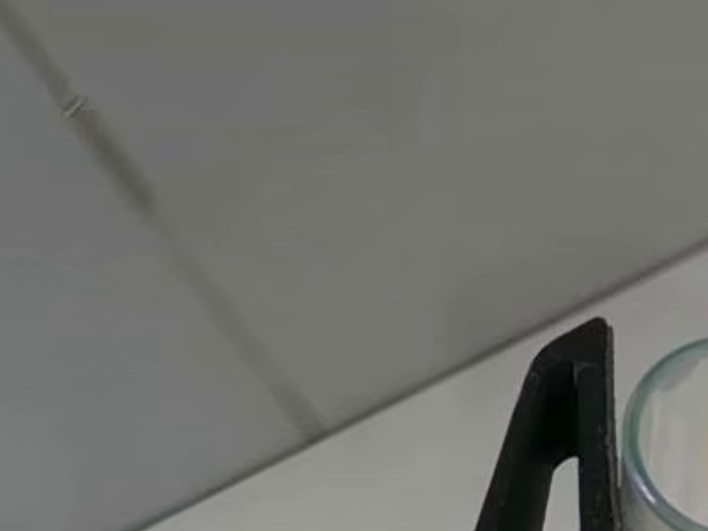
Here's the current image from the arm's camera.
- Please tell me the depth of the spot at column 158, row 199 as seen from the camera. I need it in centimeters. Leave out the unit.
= 39.9
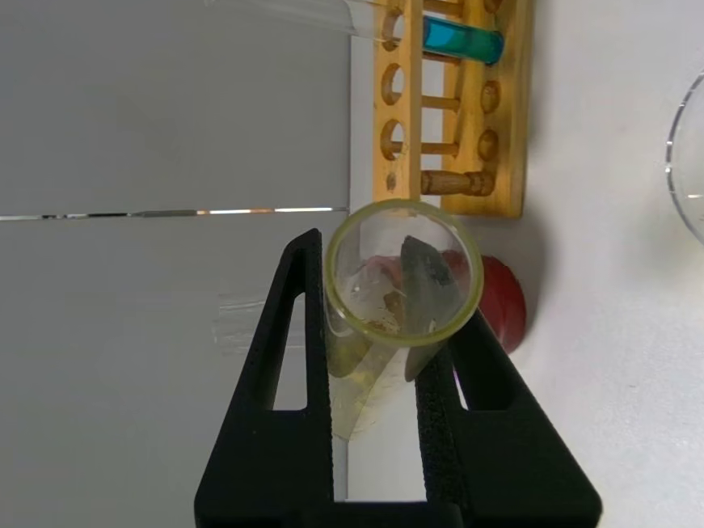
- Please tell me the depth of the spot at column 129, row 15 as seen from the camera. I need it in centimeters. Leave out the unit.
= 39.7
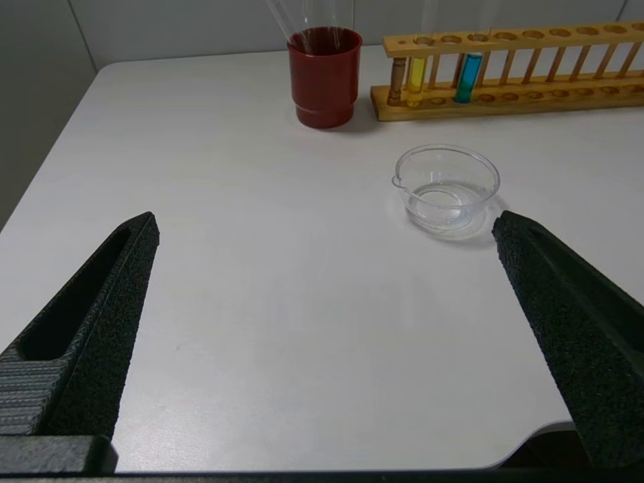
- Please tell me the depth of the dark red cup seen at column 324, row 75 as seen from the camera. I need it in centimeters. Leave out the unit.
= 46.0
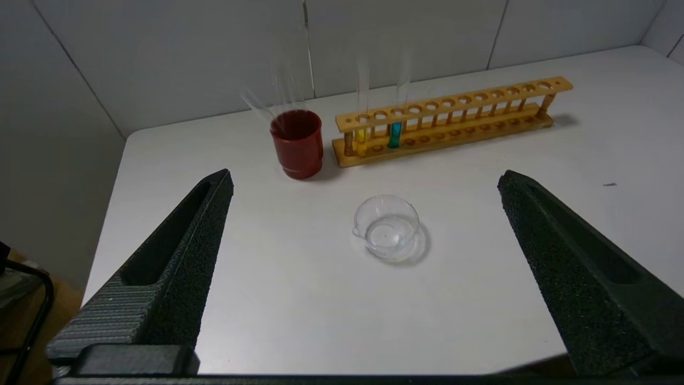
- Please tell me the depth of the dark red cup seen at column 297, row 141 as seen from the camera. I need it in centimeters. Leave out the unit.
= 50.9
